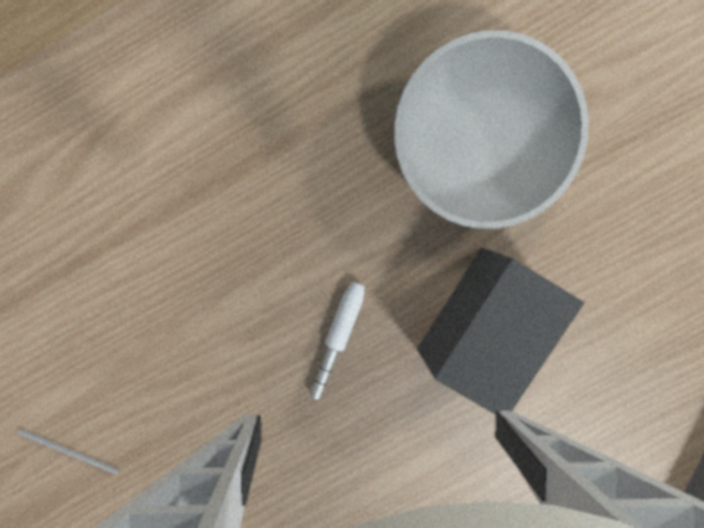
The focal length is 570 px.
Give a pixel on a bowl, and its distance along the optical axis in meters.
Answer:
[492,129], 0.288 meters

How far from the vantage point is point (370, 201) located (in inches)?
11.56

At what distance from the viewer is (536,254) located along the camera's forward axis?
0.993 feet

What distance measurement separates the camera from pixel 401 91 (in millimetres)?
287

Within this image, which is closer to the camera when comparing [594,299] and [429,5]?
[429,5]

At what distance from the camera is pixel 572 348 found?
0.311 meters

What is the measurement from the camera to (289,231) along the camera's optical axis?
29.3cm

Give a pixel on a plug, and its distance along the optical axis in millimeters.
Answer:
(338, 335), 291 millimeters

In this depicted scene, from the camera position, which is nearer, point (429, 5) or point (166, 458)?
point (429, 5)

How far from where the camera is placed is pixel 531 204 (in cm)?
27.6

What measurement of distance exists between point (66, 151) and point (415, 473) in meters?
0.252

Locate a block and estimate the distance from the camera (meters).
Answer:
(496, 330), 0.256 meters

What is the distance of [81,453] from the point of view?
0.986 feet

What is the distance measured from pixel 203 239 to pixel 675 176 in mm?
246

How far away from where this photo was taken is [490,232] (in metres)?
0.300

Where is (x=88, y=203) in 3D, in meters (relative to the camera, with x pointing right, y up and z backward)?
(-0.136, 0.032, -0.285)

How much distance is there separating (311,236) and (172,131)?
0.089m

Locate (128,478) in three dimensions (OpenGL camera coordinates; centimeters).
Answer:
(-12.3, -11.8, -30.6)

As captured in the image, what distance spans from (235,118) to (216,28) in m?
0.044
